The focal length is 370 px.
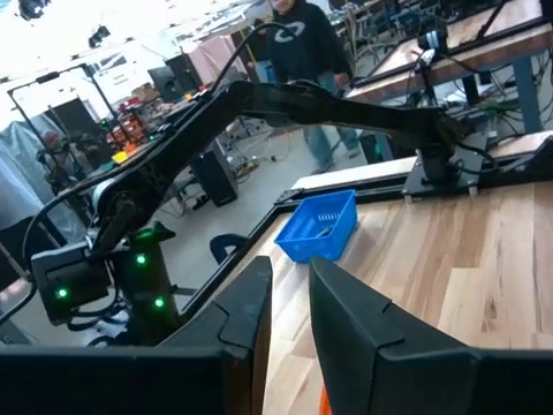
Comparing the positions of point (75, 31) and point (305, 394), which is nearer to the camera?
point (305, 394)

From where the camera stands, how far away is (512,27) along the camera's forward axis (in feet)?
4.74

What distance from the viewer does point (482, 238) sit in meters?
0.53

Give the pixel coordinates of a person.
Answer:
[309, 46]

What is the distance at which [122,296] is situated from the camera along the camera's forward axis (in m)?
0.42

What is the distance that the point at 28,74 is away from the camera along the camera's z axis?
4213 mm

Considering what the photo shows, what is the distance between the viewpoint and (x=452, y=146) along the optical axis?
632 millimetres

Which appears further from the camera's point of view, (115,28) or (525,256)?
(115,28)

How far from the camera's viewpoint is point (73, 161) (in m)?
3.54

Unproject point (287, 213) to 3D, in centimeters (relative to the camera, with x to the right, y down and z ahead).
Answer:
(2.4, 1.5, 87.4)

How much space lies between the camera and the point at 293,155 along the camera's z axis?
170.81 inches

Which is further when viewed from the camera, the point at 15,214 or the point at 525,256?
the point at 15,214

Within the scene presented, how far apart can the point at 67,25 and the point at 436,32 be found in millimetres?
4695

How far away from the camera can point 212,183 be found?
151.95 inches

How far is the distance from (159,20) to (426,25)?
4.55m

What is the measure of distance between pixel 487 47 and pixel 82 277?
1.62m

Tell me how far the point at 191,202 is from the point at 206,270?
177.6cm

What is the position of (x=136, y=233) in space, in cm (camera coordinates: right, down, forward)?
(-15.7, 2.9, 40.9)
